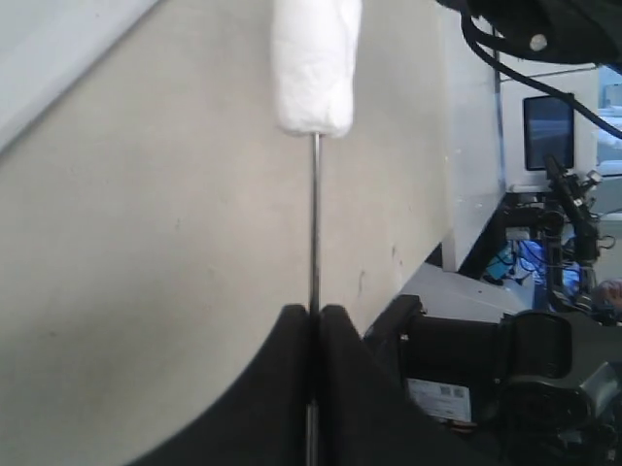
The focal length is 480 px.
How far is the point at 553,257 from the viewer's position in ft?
4.555

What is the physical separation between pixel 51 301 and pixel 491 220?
4.654 ft

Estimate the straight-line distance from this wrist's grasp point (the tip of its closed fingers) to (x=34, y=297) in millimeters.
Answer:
118

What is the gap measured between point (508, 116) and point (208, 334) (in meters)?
1.451

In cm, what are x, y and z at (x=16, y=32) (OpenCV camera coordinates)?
(-10.6, -6.5, 17.5)

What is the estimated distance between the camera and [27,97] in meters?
0.176

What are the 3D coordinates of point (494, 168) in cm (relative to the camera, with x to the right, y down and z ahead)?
(53.1, -12.3, 138.2)

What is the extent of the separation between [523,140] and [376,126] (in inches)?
44.82

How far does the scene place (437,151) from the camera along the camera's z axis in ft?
2.543

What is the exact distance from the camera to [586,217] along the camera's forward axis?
4.401 feet

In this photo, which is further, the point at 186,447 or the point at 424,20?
the point at 424,20

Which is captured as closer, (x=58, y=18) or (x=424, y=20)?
(x=58, y=18)

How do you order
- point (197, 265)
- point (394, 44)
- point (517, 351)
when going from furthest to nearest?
1. point (394, 44)
2. point (517, 351)
3. point (197, 265)

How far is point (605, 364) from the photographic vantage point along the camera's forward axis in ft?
1.319

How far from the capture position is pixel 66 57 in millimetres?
191

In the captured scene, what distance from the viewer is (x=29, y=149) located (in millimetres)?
179

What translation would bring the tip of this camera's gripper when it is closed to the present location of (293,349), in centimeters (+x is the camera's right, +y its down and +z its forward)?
(-0.5, -0.5, -2.8)

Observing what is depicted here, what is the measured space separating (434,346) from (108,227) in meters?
0.359

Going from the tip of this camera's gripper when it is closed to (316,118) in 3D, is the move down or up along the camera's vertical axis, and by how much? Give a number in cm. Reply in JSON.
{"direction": "up", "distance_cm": 5.2}

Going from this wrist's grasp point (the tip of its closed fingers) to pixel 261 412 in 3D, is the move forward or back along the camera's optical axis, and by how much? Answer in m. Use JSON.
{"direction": "back", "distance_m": 0.049}

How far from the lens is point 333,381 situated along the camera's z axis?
82 millimetres

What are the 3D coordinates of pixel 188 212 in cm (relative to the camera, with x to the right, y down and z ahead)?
(-6.4, 0.0, 25.2)

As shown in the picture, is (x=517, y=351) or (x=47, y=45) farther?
(x=517, y=351)

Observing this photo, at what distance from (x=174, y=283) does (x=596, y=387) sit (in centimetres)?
36.0

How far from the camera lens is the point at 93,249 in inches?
7.89

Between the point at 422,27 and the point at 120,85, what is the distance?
1.955 feet

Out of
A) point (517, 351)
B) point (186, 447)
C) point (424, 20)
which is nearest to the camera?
point (186, 447)
